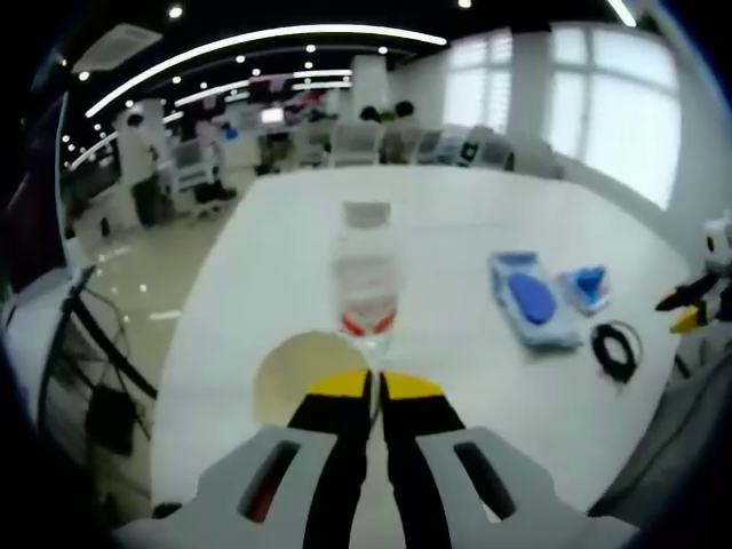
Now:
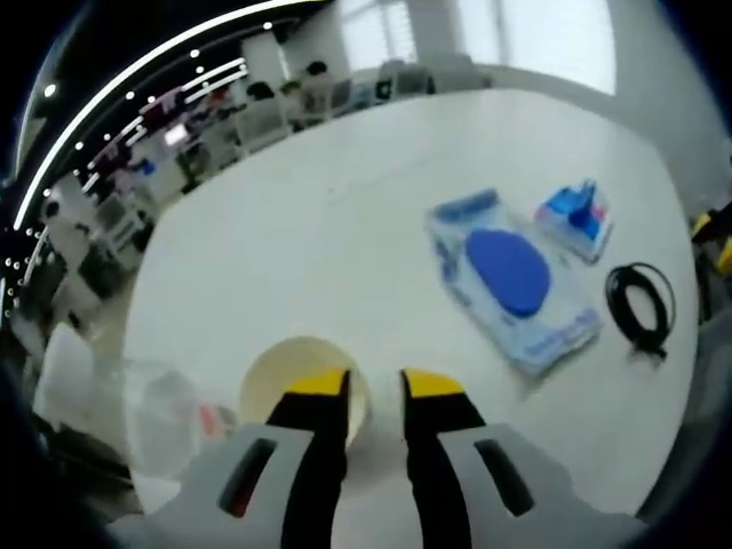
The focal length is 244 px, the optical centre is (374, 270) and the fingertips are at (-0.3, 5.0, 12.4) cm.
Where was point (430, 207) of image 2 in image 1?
[493, 251]
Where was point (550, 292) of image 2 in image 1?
[554, 316]
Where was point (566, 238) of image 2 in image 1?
[573, 295]
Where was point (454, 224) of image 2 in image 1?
[505, 265]
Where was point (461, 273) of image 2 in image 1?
[503, 290]
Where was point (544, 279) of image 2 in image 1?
[553, 309]
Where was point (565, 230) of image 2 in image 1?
[573, 290]
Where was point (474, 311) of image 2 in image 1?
[506, 310]
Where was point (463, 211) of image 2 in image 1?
[513, 259]
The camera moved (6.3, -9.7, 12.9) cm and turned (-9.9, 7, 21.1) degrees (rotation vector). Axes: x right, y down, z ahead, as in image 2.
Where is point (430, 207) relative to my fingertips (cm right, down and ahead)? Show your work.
Match in image 1: (493, 251)
Lens distortion: too large to triangulate
Depth by eye ≈ 31.3 cm
Right of the camera ≈ 7.6 cm
Down from the camera ≈ -8.4 cm
From the fingertips = (right, down, depth) − fingertips = (7.6, -8.4, 31.3) − (-0.3, 5.0, 12.4) = (7.9, -13.4, 18.9) cm
Between the fingers? no
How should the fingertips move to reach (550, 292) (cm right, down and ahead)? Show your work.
Match in image 1: (554, 316)
Lens distortion: too large to triangulate
Depth by eye ≈ 18.8 cm
Right of the camera ≈ 16.9 cm
Down from the camera ≈ 2.1 cm
From the fingertips = (right, down, depth) − fingertips = (16.9, 2.1, 18.8) − (-0.3, 5.0, 12.4) = (17.2, -2.9, 6.4) cm
Between the fingers? no
